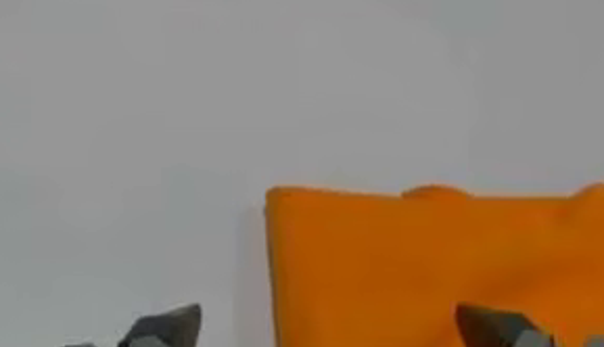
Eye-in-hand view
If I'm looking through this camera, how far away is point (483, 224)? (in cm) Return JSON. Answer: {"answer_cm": 31.3}
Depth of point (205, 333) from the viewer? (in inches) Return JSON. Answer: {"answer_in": 10.0}
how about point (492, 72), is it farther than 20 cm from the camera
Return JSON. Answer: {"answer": true}
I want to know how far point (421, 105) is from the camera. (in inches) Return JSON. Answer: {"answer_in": 14.9}
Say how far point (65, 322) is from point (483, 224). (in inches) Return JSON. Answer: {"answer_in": 7.2}
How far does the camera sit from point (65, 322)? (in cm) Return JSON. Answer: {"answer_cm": 24.2}
